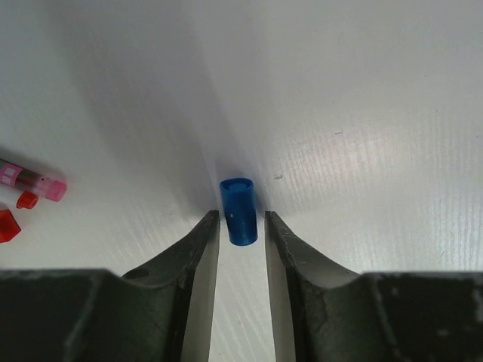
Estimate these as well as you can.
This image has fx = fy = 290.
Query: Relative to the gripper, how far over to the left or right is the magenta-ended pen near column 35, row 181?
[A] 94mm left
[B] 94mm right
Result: A
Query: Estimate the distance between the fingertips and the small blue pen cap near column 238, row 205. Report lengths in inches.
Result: 0.6in
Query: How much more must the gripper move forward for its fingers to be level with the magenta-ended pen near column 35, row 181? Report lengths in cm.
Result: 0.5cm
